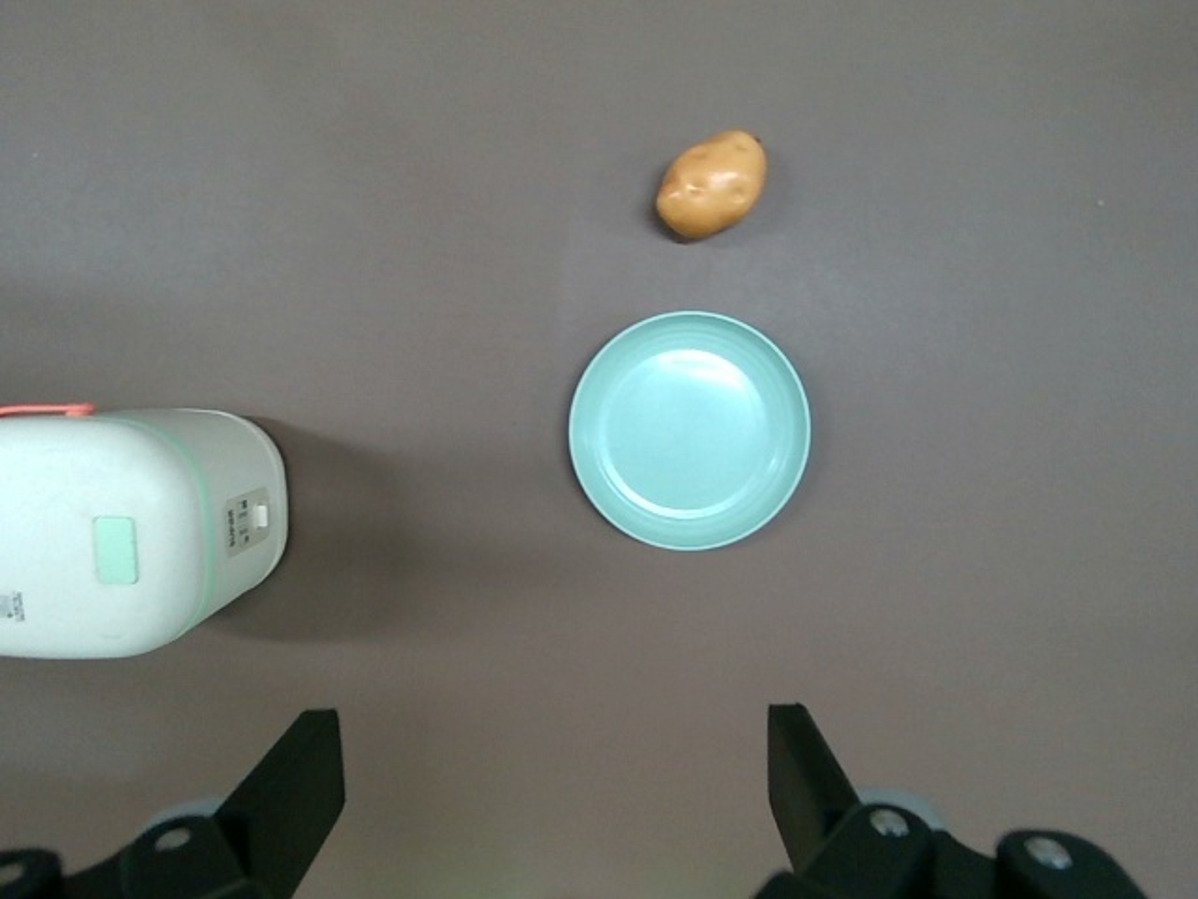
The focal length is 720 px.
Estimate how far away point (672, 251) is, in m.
0.601
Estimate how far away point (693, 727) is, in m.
0.646
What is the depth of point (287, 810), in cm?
11.5
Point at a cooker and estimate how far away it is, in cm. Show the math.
Pixel: (133, 534)
Opposite edges: (144, 411), (144, 652)
Apparent size = 652 - 411 = 241 px
Actual size ≈ 16.3 cm
Depth = focal length · actual size / apparent size = 720 · 16.3 / 241 = 48.7 cm
